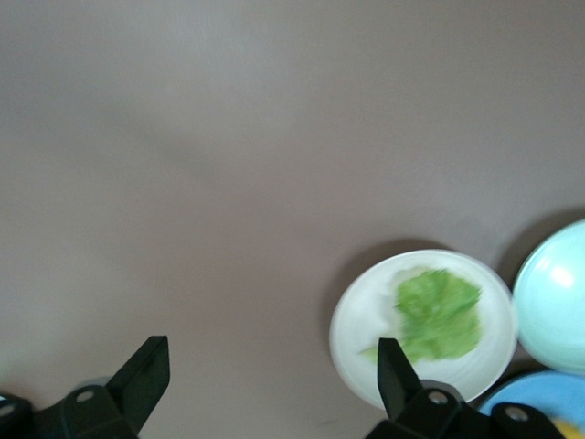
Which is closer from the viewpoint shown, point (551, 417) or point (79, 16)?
point (79, 16)

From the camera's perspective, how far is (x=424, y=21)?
15.31 inches

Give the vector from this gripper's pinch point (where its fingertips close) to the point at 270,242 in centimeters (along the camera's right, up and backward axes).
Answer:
(-2.2, 3.8, -28.9)

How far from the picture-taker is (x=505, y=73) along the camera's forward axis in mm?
396

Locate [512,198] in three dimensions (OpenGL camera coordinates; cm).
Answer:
(26.2, 3.0, -42.5)

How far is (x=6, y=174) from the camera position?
45.3 cm

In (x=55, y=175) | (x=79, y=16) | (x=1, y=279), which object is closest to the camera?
(x=79, y=16)

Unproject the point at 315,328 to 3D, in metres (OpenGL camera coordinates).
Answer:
(0.027, -0.142, -0.477)

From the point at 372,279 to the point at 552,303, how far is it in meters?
0.23

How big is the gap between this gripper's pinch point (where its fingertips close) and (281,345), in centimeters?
33.7

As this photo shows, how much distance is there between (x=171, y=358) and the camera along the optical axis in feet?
1.63

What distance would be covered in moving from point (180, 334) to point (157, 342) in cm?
37.9

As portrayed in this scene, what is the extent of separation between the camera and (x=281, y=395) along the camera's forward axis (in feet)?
1.65

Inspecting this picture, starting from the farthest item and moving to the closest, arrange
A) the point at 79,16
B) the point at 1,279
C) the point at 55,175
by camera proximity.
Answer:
the point at 1,279 > the point at 55,175 > the point at 79,16

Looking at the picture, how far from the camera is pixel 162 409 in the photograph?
20.38 inches

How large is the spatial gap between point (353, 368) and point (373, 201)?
0.22m

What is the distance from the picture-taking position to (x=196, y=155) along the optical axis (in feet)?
1.42

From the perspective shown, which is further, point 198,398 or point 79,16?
point 198,398

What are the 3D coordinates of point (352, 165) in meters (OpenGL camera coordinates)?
(0.069, 0.069, -0.427)

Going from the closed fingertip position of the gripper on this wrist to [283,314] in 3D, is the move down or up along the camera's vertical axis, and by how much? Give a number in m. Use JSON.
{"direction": "down", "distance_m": 0.059}

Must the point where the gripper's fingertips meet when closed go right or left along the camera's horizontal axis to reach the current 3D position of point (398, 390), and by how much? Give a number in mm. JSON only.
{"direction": "right", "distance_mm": 45}

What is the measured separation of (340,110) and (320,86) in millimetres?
36

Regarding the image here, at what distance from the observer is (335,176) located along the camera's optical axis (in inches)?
16.95

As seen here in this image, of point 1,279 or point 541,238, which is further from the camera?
point 1,279

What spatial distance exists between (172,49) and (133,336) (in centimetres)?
37.9

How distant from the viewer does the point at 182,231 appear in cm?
45.7

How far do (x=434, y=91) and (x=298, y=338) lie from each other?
0.35m
